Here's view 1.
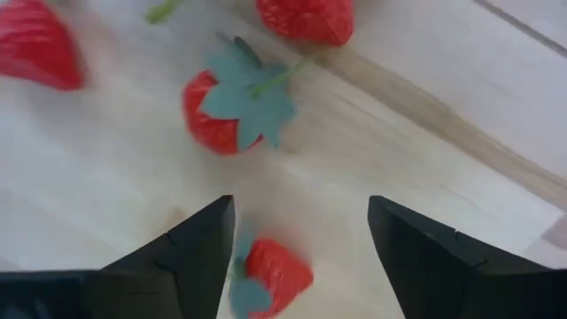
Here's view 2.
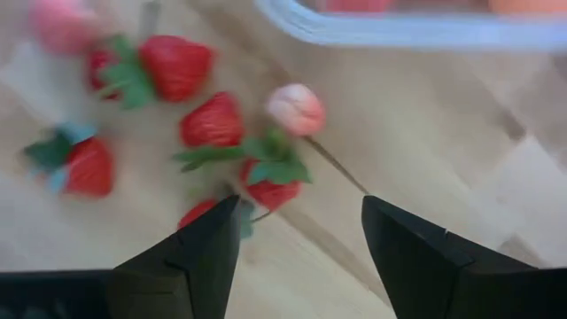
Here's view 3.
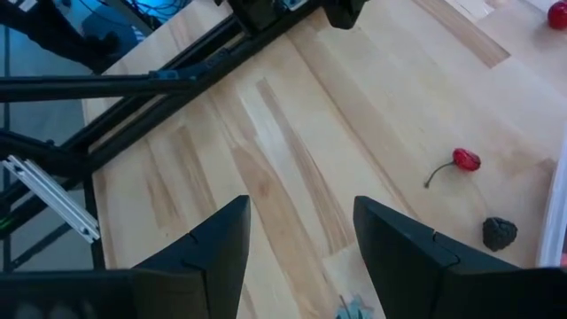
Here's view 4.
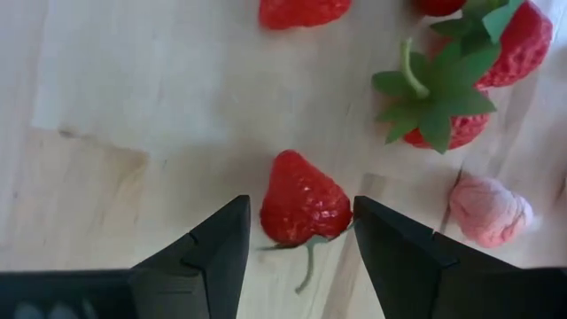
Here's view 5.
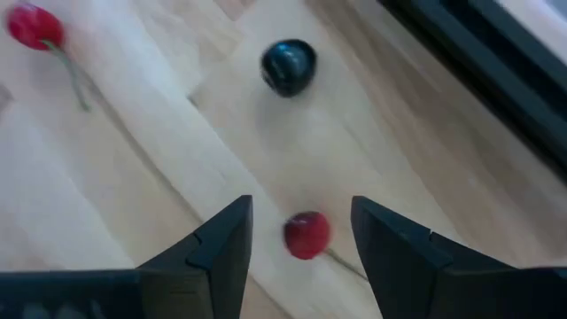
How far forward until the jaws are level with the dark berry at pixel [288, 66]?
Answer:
about 1.2 inches
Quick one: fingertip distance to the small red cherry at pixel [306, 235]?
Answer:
about 0.9 inches
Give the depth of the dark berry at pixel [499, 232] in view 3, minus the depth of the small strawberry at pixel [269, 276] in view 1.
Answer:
4.2 inches
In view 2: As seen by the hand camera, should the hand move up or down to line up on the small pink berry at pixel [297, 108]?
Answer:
up
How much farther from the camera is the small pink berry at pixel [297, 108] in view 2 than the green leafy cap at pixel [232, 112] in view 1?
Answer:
1.4 inches
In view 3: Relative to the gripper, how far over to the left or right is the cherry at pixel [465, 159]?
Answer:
right by 5.9 inches
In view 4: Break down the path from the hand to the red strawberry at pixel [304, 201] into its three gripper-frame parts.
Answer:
left by 0.1 inches, then up by 0.4 inches, then back by 0.5 inches
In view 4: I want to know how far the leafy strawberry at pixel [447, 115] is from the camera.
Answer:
about 3.9 inches
